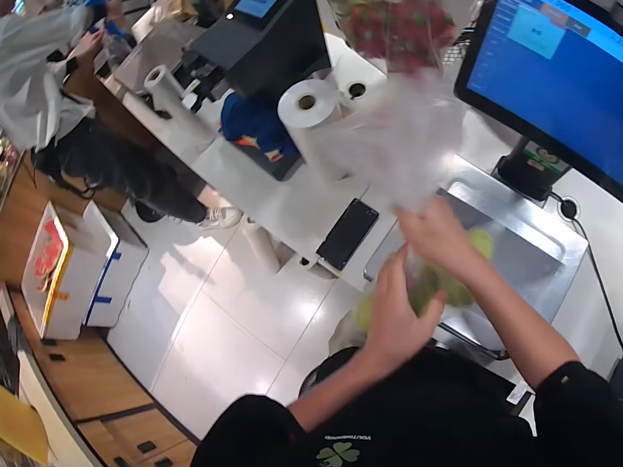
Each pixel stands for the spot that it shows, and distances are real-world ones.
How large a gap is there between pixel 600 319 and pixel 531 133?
0.536m

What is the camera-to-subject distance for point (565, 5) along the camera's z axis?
0.213m

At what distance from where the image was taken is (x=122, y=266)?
1.370m

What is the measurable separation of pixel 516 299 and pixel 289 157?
0.613 m

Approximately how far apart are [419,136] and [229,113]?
1.900ft

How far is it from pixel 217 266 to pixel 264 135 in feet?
2.989

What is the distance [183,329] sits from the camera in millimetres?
1416

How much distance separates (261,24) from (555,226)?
0.676 meters

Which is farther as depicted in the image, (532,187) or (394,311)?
(532,187)

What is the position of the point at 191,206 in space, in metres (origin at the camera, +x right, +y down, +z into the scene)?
(-0.560, -0.113, 1.461)

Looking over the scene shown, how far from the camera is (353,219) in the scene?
0.744 meters

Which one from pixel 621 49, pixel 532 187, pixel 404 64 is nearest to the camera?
pixel 621 49

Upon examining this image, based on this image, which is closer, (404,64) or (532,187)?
(404,64)

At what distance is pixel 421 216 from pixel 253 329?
1.257m

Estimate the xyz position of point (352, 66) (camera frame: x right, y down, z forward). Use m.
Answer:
(0.077, -0.399, 0.730)

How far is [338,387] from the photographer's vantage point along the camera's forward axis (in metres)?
0.380

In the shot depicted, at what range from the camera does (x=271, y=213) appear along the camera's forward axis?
0.831m

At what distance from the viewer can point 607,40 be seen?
199mm

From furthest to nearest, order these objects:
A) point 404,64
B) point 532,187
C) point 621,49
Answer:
1. point 532,187
2. point 404,64
3. point 621,49

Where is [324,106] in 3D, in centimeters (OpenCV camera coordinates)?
(1.4, -22.7, 57.5)

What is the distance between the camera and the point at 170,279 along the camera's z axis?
149.3 centimetres

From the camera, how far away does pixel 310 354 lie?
1.347 metres
